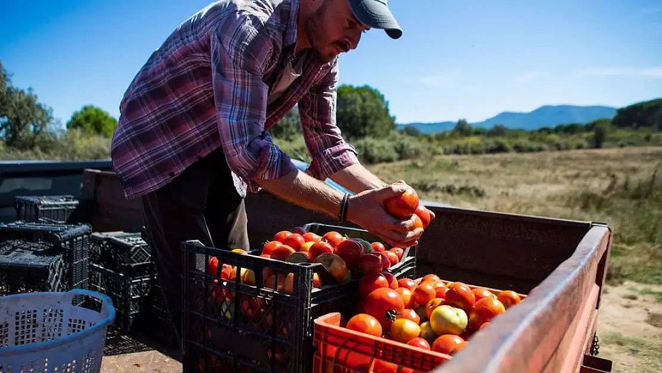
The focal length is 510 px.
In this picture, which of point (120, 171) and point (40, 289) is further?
point (40, 289)

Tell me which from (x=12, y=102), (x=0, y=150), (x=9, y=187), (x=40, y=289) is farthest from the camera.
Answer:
(x=12, y=102)

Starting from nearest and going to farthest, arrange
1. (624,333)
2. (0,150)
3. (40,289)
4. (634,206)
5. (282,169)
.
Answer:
(282,169)
(40,289)
(624,333)
(634,206)
(0,150)

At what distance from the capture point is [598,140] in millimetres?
38562

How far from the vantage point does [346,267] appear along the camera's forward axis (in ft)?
7.01

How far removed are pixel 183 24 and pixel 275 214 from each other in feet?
7.52

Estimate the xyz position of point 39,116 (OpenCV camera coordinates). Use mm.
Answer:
(-14349, -3430, 24953)

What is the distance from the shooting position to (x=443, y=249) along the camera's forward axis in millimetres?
3814

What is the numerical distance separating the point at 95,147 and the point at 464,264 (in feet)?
77.0

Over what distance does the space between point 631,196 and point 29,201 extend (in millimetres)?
13003

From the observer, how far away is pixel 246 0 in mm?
2342

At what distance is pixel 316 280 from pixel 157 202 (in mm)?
1113

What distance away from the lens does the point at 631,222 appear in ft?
32.2

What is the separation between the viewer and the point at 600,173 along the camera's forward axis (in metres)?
20.3

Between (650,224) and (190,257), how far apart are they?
10.0 metres

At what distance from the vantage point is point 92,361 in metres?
1.97

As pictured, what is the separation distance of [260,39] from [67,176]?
19.1 ft

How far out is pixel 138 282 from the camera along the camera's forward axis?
4379 millimetres

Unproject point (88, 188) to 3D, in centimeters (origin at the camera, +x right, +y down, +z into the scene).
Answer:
(-309, 2, 647)

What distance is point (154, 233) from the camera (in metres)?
2.74

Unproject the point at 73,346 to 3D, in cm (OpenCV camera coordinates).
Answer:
(-93, 58, 183)

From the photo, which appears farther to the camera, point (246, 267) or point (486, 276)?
point (486, 276)
